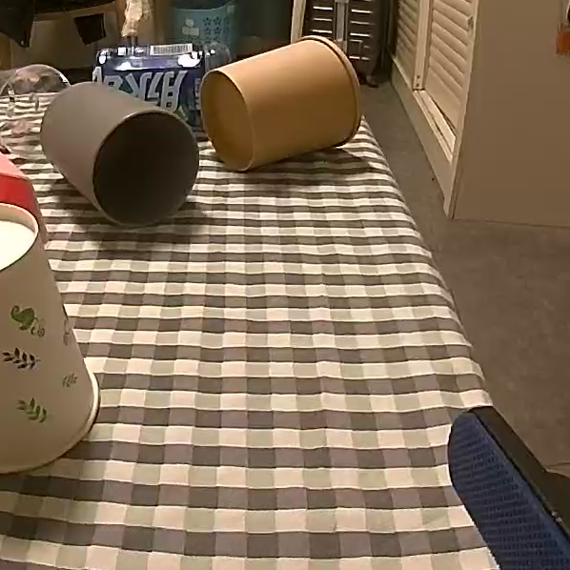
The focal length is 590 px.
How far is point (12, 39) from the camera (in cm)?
176.3
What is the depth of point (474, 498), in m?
0.093
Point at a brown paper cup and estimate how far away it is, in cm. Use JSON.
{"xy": [289, 101], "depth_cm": 37.8}
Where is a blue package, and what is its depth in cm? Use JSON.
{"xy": [167, 75], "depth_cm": 44.3}
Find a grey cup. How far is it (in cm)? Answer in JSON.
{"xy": [146, 174], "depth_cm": 36.0}
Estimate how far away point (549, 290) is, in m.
1.106
